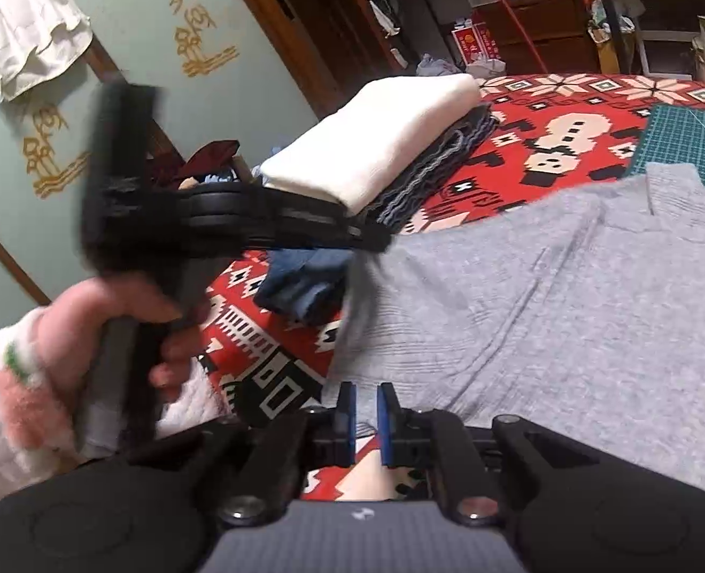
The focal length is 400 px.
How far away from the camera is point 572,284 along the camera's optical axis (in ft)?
0.64

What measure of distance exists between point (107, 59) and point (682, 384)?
169.7 centimetres

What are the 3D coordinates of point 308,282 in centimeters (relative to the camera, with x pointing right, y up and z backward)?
(-3.2, 0.3, -28.7)

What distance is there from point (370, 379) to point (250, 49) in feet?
5.66

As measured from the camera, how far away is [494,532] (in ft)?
0.16

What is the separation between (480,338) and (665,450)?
0.12 metres

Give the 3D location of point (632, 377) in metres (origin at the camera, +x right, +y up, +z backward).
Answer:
(0.126, -0.041, -0.143)

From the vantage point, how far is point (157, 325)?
0.550ft

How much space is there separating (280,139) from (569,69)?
133.0 centimetres

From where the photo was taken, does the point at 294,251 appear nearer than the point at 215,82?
Yes

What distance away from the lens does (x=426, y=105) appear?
333mm

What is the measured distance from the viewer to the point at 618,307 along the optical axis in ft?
0.56

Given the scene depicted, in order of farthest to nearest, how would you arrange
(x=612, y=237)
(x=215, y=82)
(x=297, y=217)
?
1. (x=215, y=82)
2. (x=612, y=237)
3. (x=297, y=217)

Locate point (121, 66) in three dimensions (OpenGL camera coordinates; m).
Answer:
(-0.878, 0.833, -1.142)

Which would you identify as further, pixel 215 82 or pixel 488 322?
pixel 215 82

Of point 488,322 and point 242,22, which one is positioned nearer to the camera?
point 488,322

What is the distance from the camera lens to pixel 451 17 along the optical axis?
1889 millimetres

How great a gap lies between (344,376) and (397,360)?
3.6cm

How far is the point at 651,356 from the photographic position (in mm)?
144

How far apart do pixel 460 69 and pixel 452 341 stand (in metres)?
2.18

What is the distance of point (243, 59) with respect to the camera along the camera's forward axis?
1.47 metres

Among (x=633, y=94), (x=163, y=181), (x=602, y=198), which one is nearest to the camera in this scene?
(x=602, y=198)

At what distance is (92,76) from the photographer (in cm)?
107.8
